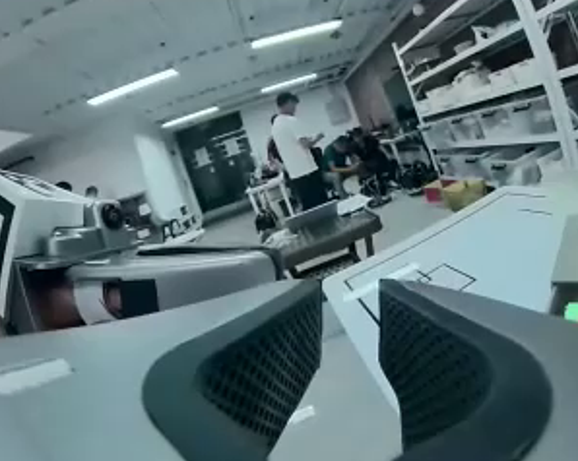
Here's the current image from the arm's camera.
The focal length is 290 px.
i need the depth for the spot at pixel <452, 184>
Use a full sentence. The camera sees the spot at pixel <452, 184> at a depth of 104.5 in.
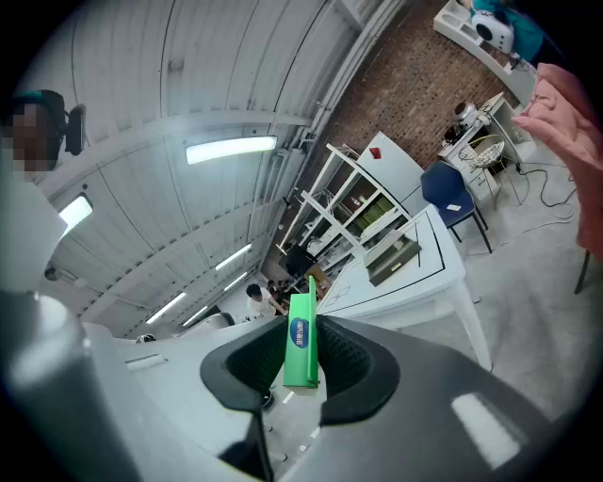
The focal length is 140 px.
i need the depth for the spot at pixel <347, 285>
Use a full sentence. The camera sees the spot at pixel <347, 285> at a depth of 31.5 in.
